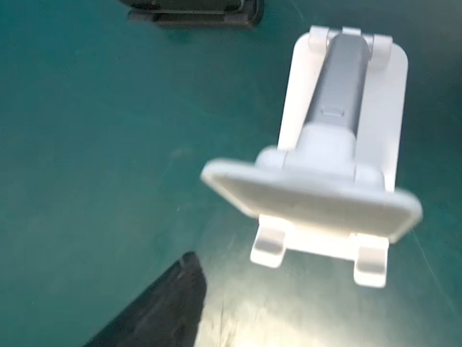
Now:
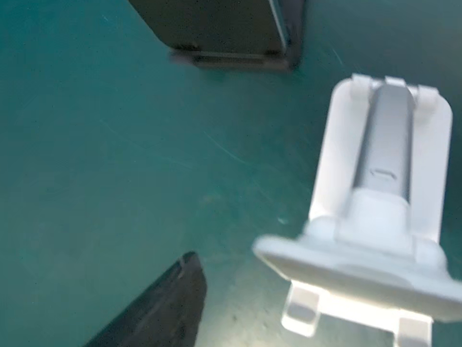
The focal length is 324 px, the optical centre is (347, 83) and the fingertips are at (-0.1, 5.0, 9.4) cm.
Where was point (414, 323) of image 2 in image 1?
[372, 250]
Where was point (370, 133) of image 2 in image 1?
[324, 77]
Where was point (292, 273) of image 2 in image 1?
[247, 200]
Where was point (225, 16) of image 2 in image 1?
out of view
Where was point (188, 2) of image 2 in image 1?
out of view
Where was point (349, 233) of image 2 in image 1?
[297, 160]
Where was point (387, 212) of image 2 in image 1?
[334, 142]
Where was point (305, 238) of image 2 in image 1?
[260, 164]
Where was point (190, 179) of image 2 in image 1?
[159, 136]
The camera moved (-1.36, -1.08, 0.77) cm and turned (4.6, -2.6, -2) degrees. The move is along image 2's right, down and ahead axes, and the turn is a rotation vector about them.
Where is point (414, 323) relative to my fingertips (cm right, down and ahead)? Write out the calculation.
Match in image 1: (372, 250)
Lens distortion: small
Corrected for the turn = (372, 250) rotated by (-4.6, 2.6, 2) degrees = (382, 286)
Parallax in y = 286 - 323 = -37 px
Pixels from centre = 286 - 83 = 203 px
Depth = (focal length × move down - pixels from centre × move ahead) / parallax = (324 × (-1.08) - 203 × 0.77) / (-37) = (-349.92 - 156.31) / (-37) = -506.23 / (-37) = 13.7 cm
Right of the camera ≈ 2.8 cm
Down from the camera ≈ 9.5 cm
From the fingertips = (right, down, depth) - fingertips = (2.8, 9.5, 13.7) - (-0.1, 5.0, 9.4) = (2.9, 4.5, 4.3) cm
If I closed now, would that point be between the fingertips? no
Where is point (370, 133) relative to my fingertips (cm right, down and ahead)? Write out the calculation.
Match in image 1: (324, 77)
Lens distortion: small
Corrected for the turn = (324, 77) rotated by (-4.6, 2.6, 2) degrees = (338, 102)
Parallax in x = 338 - 370 = -32 px
Pixels from centre = 338 - 347 = -9 px
Depth = (focal length × move right - pixels from centre × move ahead) / parallax = (324 × (-1.36) - (-9) × 0.77) / (-32) = (-440.64 - (-6.93)) / (-32) = -433.71 / (-32) = 13.6 cm
Right of the camera ≈ 0.9 cm
Down from the camera ≈ 1.9 cm
From the fingertips = (right, down, depth) - fingertips = (0.9, 1.9, 13.6) - (-0.1, 5.0, 9.4) = (1.0, -3.1, 4.2) cm
If I closed now, would that point be between the fingertips? no
